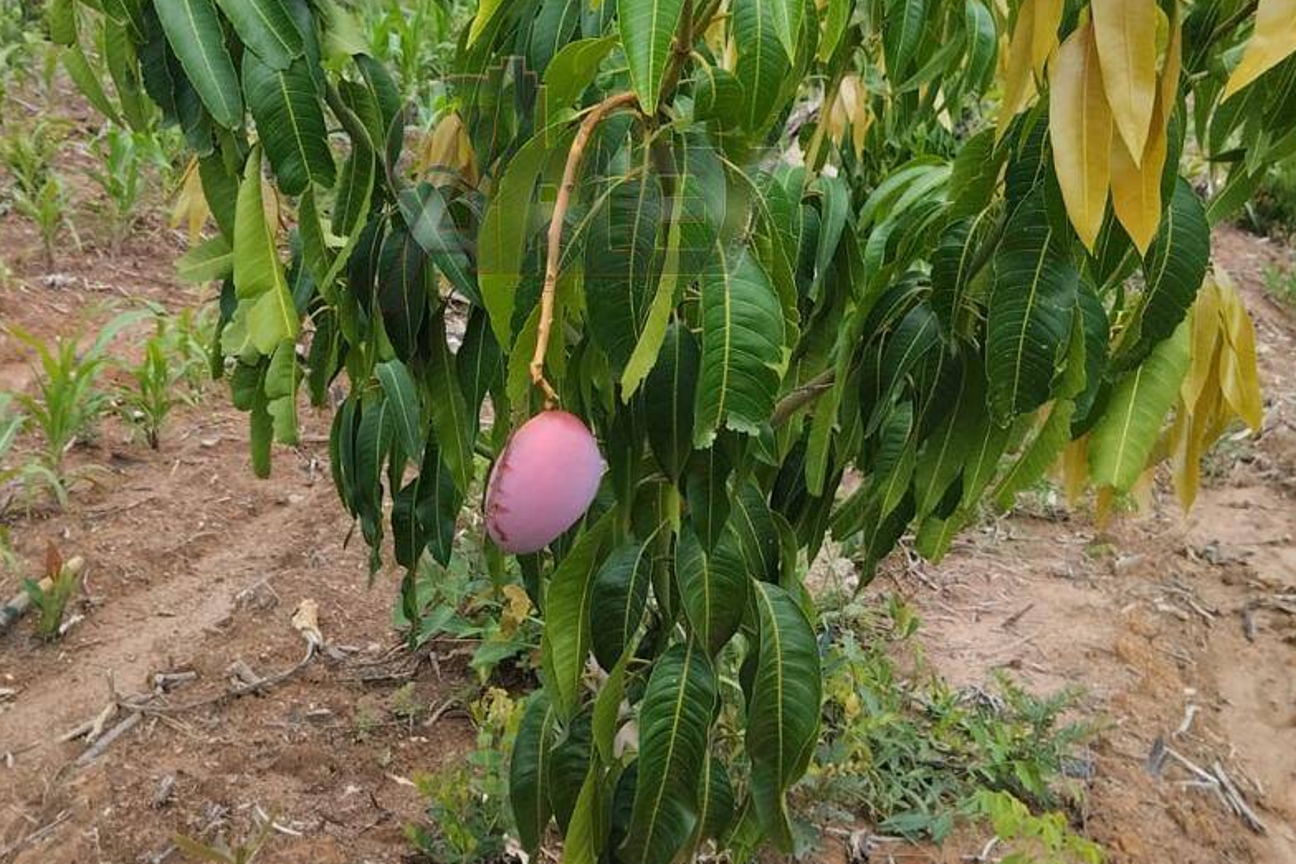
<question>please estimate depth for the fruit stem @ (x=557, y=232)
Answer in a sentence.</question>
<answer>The fruit stem @ (x=557, y=232) has a depth from the camera of 101.0 cm.</answer>
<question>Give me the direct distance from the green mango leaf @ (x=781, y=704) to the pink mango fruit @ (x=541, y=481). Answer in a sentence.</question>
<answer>The actual distance between the green mango leaf @ (x=781, y=704) and the pink mango fruit @ (x=541, y=481) is close to 35.6 cm.</answer>
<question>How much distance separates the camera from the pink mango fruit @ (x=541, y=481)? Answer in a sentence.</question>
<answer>Measured from the camera, the pink mango fruit @ (x=541, y=481) is 106.0 cm away.</answer>
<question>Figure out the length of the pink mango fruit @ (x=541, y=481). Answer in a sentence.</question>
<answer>Judging from the image, the pink mango fruit @ (x=541, y=481) is about 9.8 cm long.</answer>
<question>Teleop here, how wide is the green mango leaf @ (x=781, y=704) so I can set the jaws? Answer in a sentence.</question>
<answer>Width-wise, the green mango leaf @ (x=781, y=704) comes in at 5.4 cm.</answer>
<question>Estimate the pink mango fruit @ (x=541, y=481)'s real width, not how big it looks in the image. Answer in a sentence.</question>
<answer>In reality, the pink mango fruit @ (x=541, y=481) is 6.7 cm wide.</answer>
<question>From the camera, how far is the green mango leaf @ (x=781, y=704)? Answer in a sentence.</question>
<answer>Along the camera's viewing axis, the green mango leaf @ (x=781, y=704) is 128.5 cm out.</answer>
